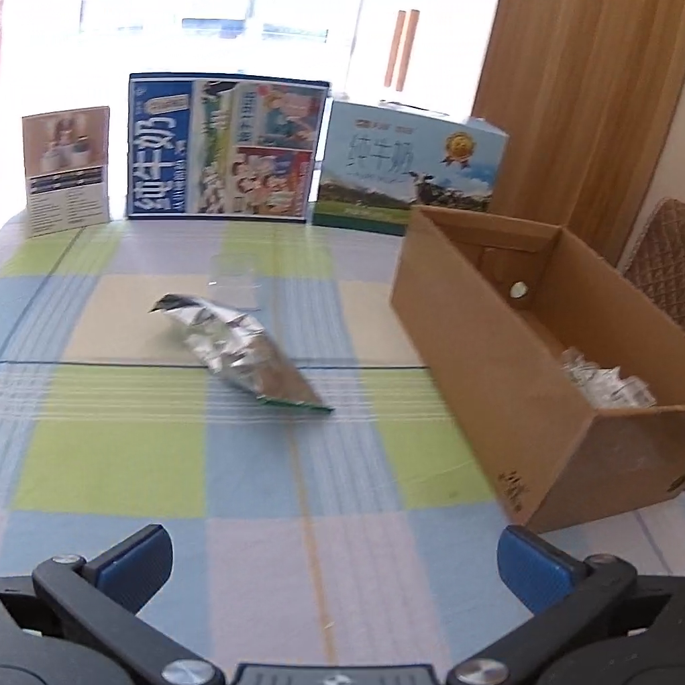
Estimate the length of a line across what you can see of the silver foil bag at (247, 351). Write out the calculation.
Real span: about 5.5 cm
Edge pixels: (222, 377), (266, 333)
Apparent span = sqrt((266 - 222)^2 + (377 - 333)^2) = 62 px
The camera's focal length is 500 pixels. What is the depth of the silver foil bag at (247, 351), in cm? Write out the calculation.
Depth = focal length * real span / apparent span = 500 * 5.5 / 62 = 44.4 cm
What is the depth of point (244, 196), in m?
0.672
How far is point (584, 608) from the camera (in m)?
0.075
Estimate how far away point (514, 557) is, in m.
0.125
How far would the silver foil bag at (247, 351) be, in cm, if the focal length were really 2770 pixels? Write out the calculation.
Depth = focal length * real span / apparent span = 2770 * 5.5 / 62 = 245.7 cm
